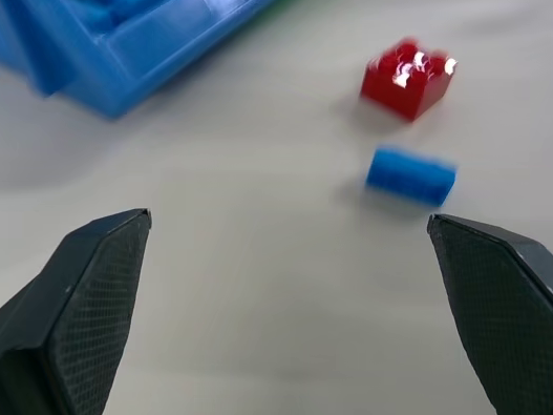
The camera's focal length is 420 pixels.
Tell me the depth offset from the spot at pixel (x=537, y=295) to the spot at pixel (x=198, y=23). In mm, please. Digits only. Answer: 121
Tell me the depth offset from the spot at pixel (x=90, y=340) to the spot at pixel (x=185, y=12). In mm, please. Digits only. Answer: 117
Tell me the depth offset from the spot at pixel (x=108, y=107) to the spot at pixel (x=315, y=110). In mm, please. Digits only. Answer: 31
How far is the spot at pixel (x=198, y=23) from the spot at pixel (x=108, y=107)? In mm, please. Digits only. Answer: 57
How much distance lies between the spot at pixel (x=90, y=340) and the spot at pixel (x=185, y=12), point to point? In mm, please. Digits only. Answer: 161
the depth at the spot at pixel (x=88, y=178)? In mm, please. Digits only. Answer: 172
Measure how far the spot at pixel (x=88, y=178) and the spot at pixel (x=315, y=110) are from each other. In mm, please. Digits only. Answer: 109
